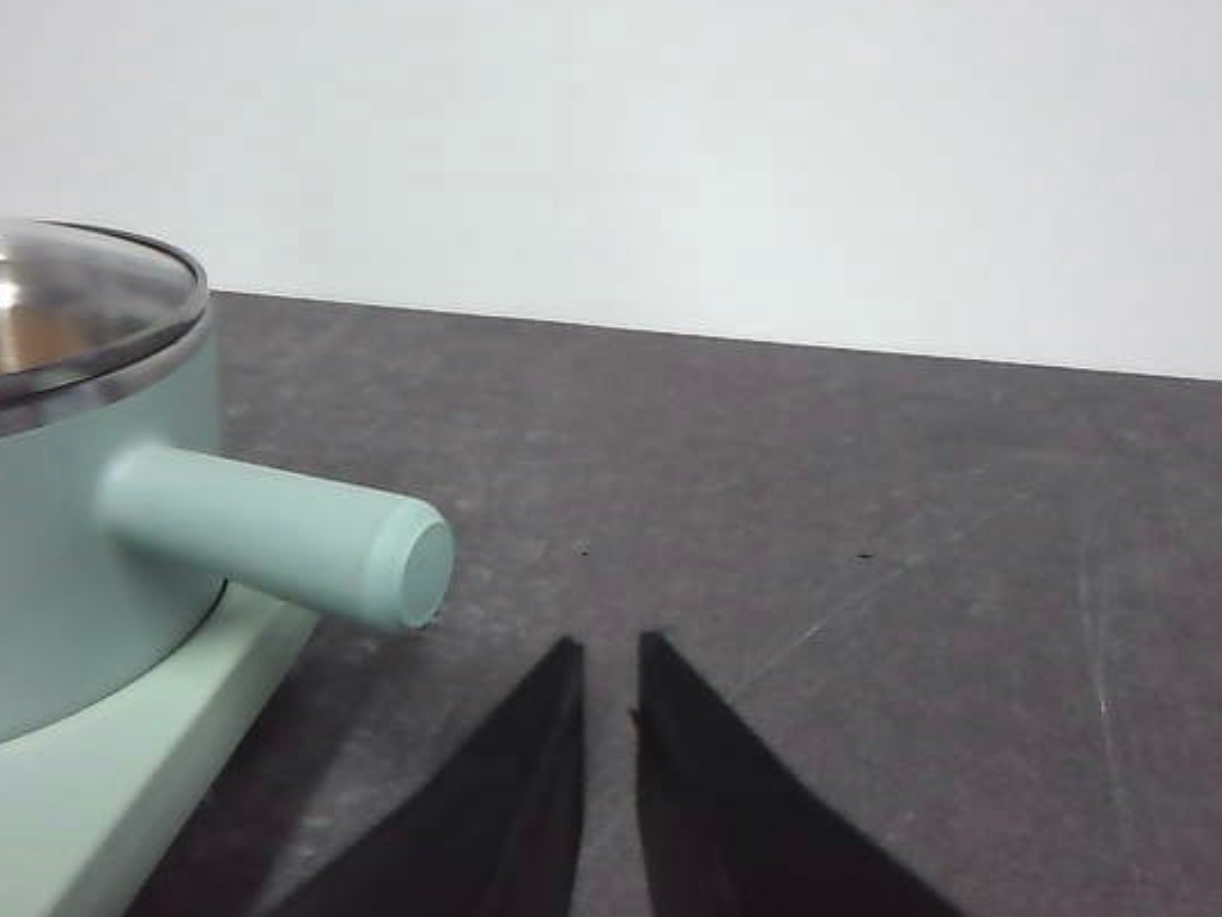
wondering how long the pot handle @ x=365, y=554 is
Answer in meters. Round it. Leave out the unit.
0.09

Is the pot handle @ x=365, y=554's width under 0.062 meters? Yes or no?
yes

